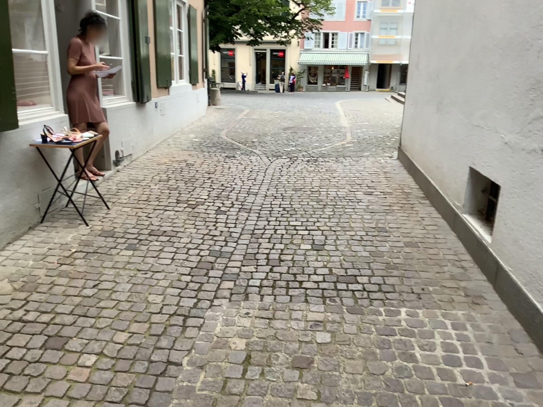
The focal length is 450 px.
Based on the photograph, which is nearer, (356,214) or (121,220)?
(121,220)

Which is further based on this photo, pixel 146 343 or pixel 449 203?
pixel 449 203

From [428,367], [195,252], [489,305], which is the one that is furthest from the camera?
[195,252]

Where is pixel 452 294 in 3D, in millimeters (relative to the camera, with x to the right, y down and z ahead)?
(1109, 546, 2703)

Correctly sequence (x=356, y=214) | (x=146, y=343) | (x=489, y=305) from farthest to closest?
1. (x=356, y=214)
2. (x=489, y=305)
3. (x=146, y=343)

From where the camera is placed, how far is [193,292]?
275cm

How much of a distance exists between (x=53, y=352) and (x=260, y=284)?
1.22 m

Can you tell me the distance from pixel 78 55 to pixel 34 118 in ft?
3.55

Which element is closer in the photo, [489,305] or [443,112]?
[489,305]

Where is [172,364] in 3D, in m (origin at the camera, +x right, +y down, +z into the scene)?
(-0.45, 0.76, 2.12)

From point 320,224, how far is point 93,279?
1.87 metres

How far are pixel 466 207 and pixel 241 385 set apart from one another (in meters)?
2.27

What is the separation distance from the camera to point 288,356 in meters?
2.17

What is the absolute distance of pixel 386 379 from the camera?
79.1 inches

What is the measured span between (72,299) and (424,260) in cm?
230

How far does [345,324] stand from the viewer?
2.42 meters

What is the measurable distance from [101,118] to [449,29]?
3.50m

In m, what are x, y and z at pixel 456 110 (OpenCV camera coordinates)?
(1.61, -0.80, 3.84)

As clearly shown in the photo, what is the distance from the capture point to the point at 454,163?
149 inches

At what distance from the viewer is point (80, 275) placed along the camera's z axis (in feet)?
9.48

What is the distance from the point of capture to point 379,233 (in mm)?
3641

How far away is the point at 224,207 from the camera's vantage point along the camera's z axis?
4.25 m

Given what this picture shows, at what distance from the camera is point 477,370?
6.78ft
